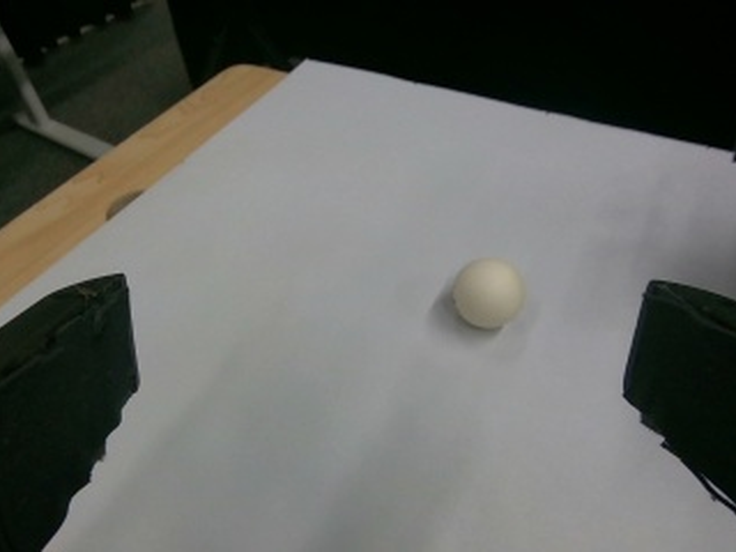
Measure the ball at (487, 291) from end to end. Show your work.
True size ≈ 3.9 cm
Edges: (487, 258), (487, 330)
Size in the image = 330 − 258 = 72 px
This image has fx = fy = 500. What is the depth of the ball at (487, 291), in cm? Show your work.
Depth = focal length × true size ÷ size in the image = 500 × 3.9 ÷ 72 = 27.1 cm
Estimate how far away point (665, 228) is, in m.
0.34
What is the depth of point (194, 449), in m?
0.25
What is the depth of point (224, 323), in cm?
30.4
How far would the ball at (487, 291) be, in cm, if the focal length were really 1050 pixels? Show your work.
Depth = focal length × true size ÷ size in the image = 1050 × 3.9 ÷ 72 = 56.9 cm
